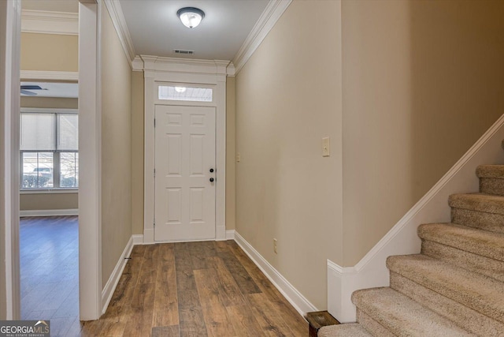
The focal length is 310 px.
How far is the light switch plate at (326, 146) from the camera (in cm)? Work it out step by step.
Edges: (326, 137), (325, 157)
Real size ≈ 12.5 cm
Apparent size = √((326 − 325)² + (157 − 137)²) = 20 px
Depth = focal length × real size ÷ apparent size = 310 × 12.5 ÷ 20 = 193.8 cm
